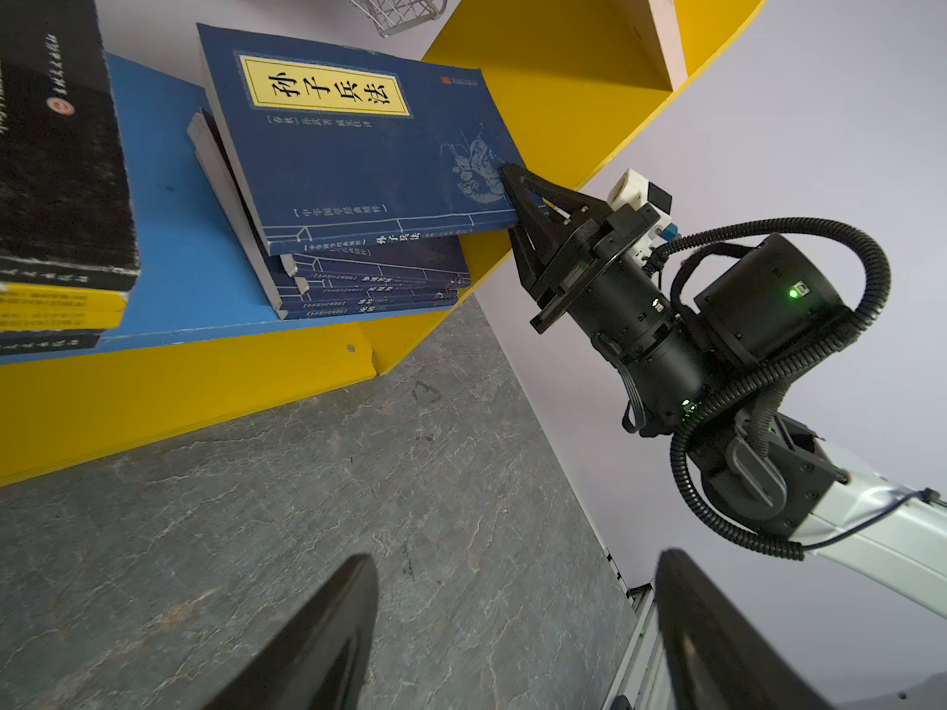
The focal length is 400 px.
After flipping this image so left swaps with right, is the yellow label at (x=287, y=84) on the left or right?
A: left B: right
Answer: B
In the picture, is moving to the yellow label at (x=287, y=84) from the centre a move away from or towards the left edge?
A: away from B: towards
Answer: B
